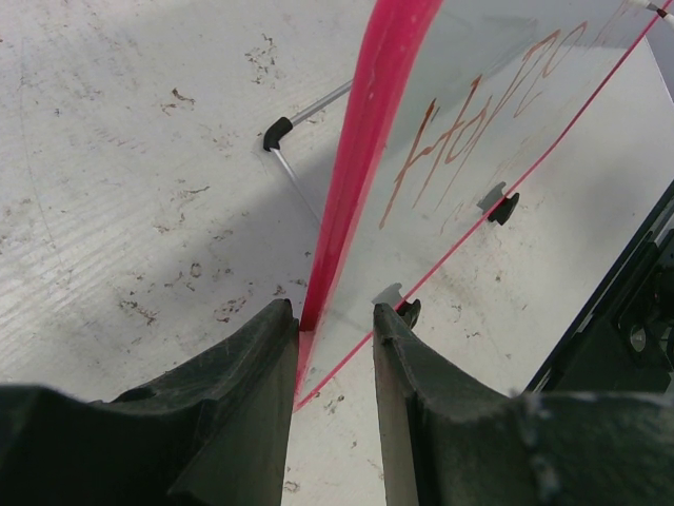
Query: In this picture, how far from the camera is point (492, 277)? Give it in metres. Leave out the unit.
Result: 0.40
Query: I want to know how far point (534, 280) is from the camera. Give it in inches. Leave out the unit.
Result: 17
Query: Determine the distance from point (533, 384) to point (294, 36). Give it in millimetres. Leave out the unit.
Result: 361
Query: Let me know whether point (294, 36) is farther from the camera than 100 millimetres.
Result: Yes.
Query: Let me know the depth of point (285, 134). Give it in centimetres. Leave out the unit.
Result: 32
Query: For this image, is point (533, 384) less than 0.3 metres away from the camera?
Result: No.
